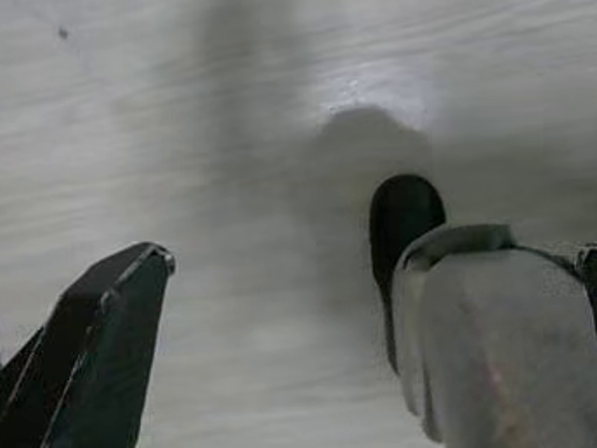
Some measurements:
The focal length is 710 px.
<question>How far is the point at (x=330, y=26) to the point at (x=210, y=190), in cm? Leave out the unit.</question>
<answer>19.0</answer>
<question>How far does the point at (x=73, y=40) sit from the point at (x=438, y=92), in cm? Leave out the unit.</question>
<answer>34.2</answer>
<question>If I'm looking through this camera, how far away is the point at (x=134, y=79), in cm? Leave out the unit.</question>
<answer>65.5</answer>
<question>What's the z-distance of the point at (x=438, y=92) from the camera, in cm? Leave out the unit.</question>
<answer>64.5</answer>
<question>What is the depth value of the point at (x=330, y=26), in cm? Leave out the unit.</question>
<answer>63.5</answer>
<question>The point at (x=210, y=190) is how far from the camera, in cm? Leave out the unit.</question>
<answer>67.5</answer>
